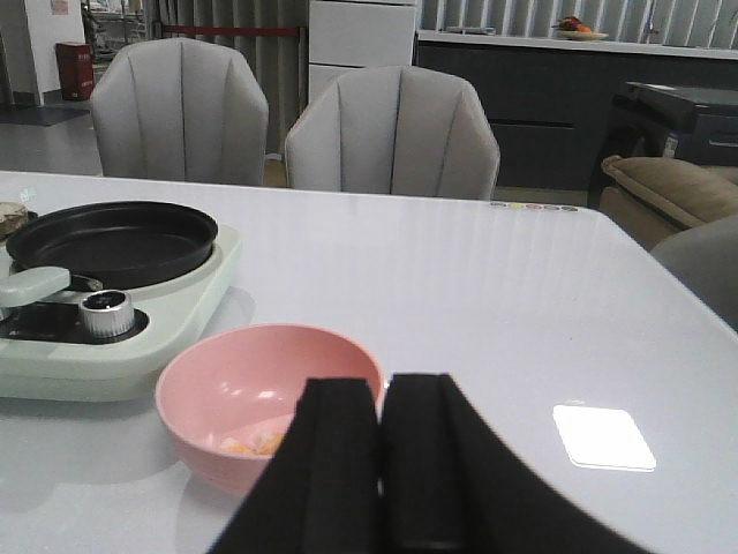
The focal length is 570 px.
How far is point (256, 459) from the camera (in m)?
0.28
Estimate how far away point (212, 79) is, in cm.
169.9
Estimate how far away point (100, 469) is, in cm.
34.7
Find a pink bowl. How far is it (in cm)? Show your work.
Position in the image: (234, 386)
Endpoints: (175, 449), (341, 335)
Span in the image = sqrt((341 - 175)^2 + (449 - 335)^2) = 201 px
True span: about 12.9 cm
Depth = focal length * true span / span in the image = 570 * 12.9 / 201 = 36.6 cm
